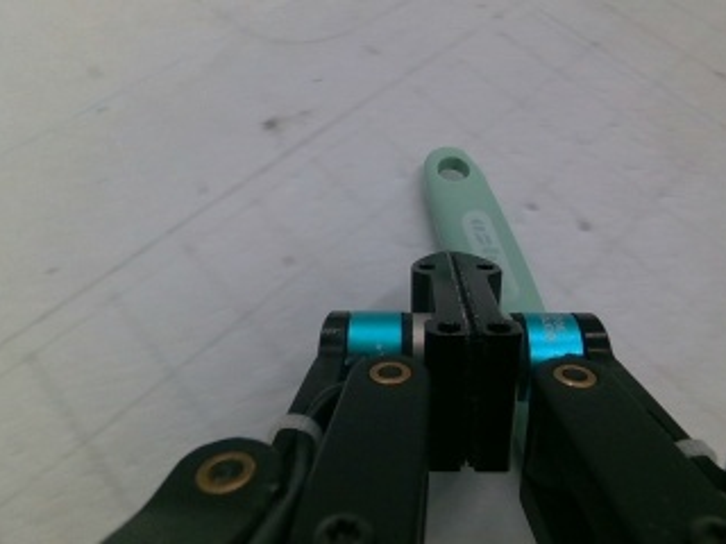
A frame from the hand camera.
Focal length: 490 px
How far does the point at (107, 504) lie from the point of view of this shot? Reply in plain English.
About 0.099 m.

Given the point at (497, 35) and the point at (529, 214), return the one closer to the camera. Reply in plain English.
I'd say the point at (529, 214).

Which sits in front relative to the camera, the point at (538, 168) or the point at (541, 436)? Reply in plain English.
The point at (541, 436), by the look of it.

